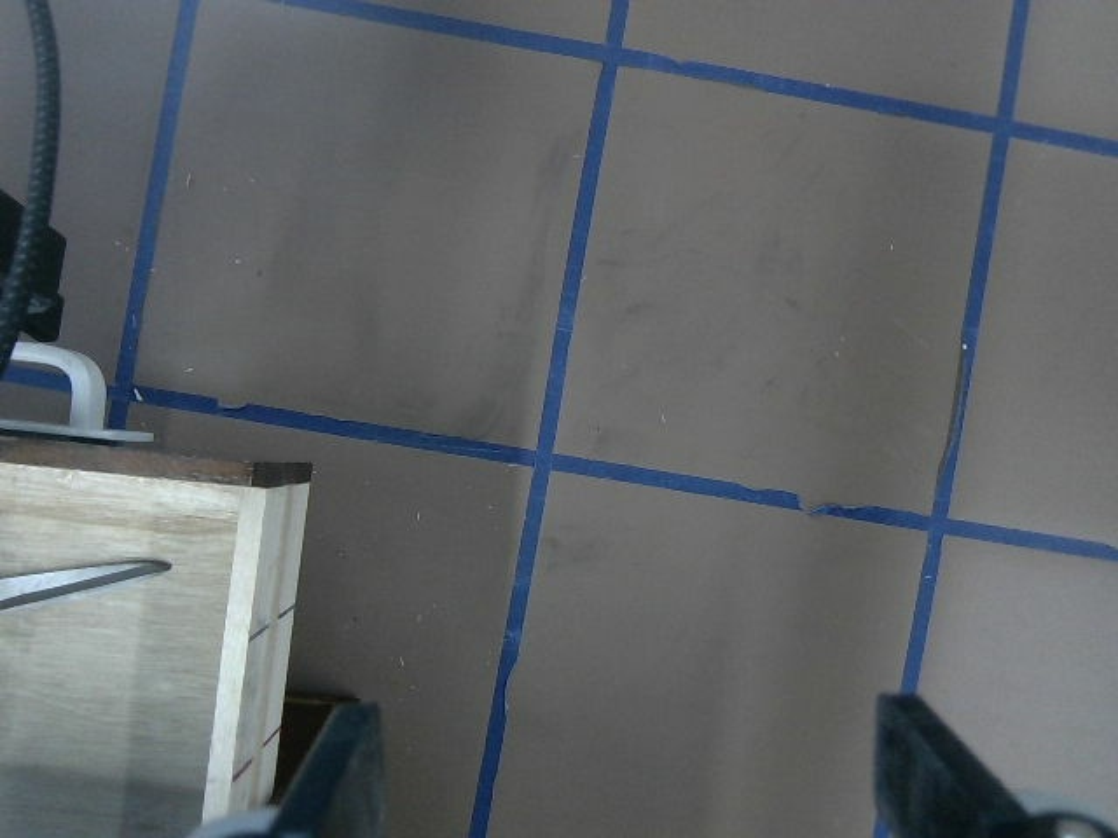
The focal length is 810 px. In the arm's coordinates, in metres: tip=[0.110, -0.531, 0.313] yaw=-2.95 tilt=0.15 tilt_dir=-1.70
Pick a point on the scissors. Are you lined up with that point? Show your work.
Scissors: pixel (25, 589)
Going straight down, the gripper lands at: (562, 543)
Error right in the picture ≈ -0.238 m
Error up in the picture ≈ -0.002 m
Picture right, in the arm's axes = (cos(yaw), sin(yaw)) = (cos(-2.95), sin(-2.95)) = (-0.982, -0.190)
Picture up, in the arm's axes = (-sin(yaw), cos(yaw)) = (0.190, -0.982)
Move = error right × picture right + error up × picture up = -0.238 × (-0.982, -0.190) + (-0.002) × (0.190, -0.982) = (0.233, 0.047) m
New position = tip + move = (0.110, -0.531) + (0.233, 0.047) = (0.343, -0.484) m
Distance to move = √(0.233² + 0.047²) = 0.238 m
Lined up (within 0.02 m)? 0.238 ≥ 0.02, so no
